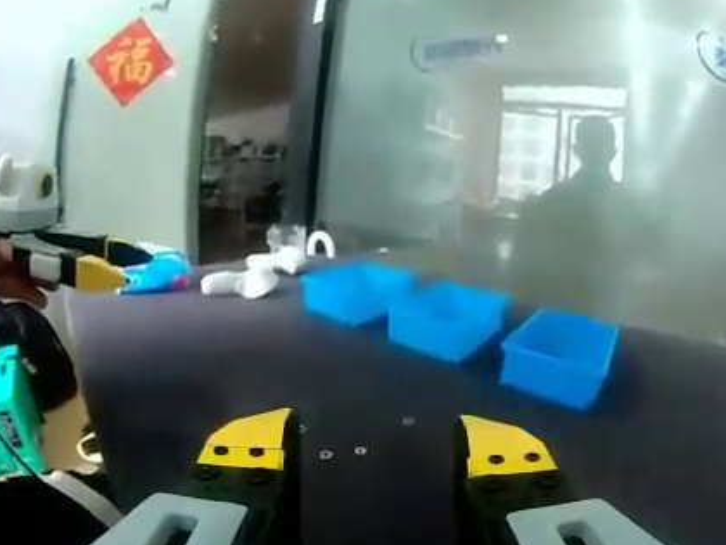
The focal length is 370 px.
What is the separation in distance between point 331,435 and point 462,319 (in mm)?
339

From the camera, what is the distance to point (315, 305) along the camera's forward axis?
56.1cm

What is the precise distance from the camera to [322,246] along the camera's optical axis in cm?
101.1

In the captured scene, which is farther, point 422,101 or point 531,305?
point 422,101

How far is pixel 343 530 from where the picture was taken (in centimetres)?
19.1

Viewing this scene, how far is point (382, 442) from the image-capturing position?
28.5 centimetres

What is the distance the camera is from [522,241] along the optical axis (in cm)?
67.2

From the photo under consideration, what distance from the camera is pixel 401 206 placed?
2.814 feet

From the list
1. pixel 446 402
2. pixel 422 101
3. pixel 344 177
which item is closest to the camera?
pixel 446 402

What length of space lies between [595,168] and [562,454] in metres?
0.516

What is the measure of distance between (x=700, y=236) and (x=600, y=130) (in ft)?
0.885

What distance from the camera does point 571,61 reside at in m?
0.529

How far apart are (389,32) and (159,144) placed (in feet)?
4.109

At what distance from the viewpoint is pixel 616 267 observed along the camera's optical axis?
55.1 centimetres

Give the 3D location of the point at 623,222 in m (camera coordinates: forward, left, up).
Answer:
(0.530, -0.462, 0.082)

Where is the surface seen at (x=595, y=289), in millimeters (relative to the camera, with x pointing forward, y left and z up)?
(584, -430, -39)

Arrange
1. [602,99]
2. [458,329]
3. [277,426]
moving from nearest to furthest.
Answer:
[277,426], [458,329], [602,99]

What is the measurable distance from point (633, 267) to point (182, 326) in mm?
740

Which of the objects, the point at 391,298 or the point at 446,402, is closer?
the point at 446,402

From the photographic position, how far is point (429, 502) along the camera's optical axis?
0.712 feet

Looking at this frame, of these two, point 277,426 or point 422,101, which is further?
point 422,101

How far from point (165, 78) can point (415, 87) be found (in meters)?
1.334

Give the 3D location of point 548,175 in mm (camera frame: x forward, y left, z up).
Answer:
(611, -350, 179)
